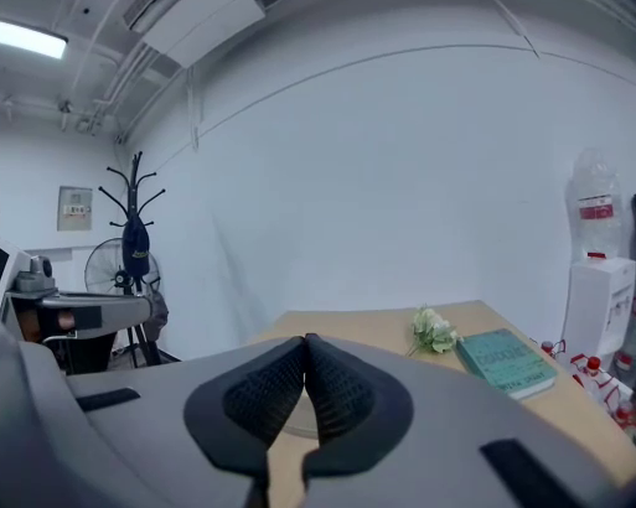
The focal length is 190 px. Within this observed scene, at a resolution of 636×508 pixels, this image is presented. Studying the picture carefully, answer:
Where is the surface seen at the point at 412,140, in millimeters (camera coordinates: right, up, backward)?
(514, 592, -855)

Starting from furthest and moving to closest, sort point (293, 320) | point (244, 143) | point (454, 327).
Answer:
1. point (244, 143)
2. point (293, 320)
3. point (454, 327)

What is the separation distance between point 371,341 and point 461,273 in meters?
0.597

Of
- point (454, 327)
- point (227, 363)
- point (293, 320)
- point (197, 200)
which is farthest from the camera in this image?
point (197, 200)

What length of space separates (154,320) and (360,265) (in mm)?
1205

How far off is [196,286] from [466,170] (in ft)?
6.938

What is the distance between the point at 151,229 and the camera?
5.528 feet

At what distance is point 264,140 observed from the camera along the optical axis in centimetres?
111.8

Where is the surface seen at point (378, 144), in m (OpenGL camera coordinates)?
(0.341, 0.590, -0.911)

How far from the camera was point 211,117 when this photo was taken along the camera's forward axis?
125.8 centimetres

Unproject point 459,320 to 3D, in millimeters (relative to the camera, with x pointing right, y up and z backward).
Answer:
(608, -289, -699)

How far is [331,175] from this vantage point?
39.78 inches

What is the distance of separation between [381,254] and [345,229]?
0.763ft

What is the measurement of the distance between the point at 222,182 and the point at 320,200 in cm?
80.7

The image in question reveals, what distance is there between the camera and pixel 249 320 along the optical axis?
52.04 inches

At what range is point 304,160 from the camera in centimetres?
104.9

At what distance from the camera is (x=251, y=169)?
1.171m

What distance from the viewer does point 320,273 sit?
3.597 feet

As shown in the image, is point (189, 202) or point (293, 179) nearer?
point (293, 179)

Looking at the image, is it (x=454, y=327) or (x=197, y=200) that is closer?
(x=454, y=327)

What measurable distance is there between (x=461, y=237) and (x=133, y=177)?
185.4cm

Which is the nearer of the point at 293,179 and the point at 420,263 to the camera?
the point at 420,263

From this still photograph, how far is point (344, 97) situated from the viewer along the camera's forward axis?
92.9 centimetres
